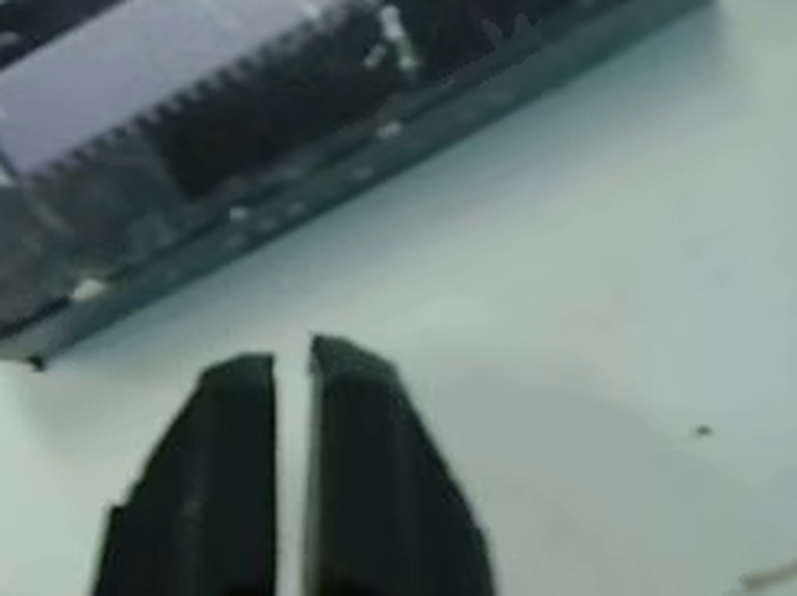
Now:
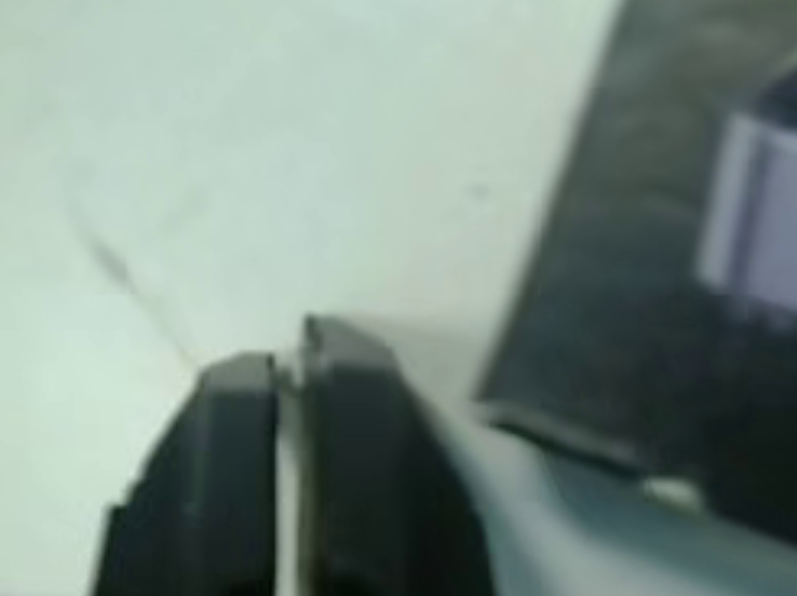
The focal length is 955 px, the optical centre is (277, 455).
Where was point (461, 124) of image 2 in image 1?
out of view
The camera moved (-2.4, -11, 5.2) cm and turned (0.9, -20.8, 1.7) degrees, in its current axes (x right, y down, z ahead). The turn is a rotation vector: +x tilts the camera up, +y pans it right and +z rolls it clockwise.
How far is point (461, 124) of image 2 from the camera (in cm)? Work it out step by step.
In image 1: out of view, so can't triangulate
Estimated depth ≈ 9.7 cm
